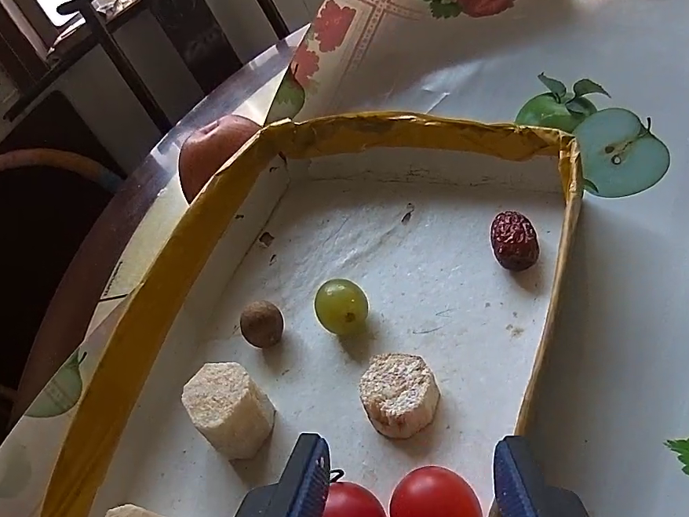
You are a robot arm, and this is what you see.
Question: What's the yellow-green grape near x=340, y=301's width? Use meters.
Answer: 0.024 meters or so.

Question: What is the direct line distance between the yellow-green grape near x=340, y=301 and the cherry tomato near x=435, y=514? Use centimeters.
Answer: I'd say 10.4 centimeters.

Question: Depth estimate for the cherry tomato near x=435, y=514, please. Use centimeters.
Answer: 14.3 centimeters, roughly.

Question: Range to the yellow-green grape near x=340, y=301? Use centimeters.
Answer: Depth: 21.1 centimeters.

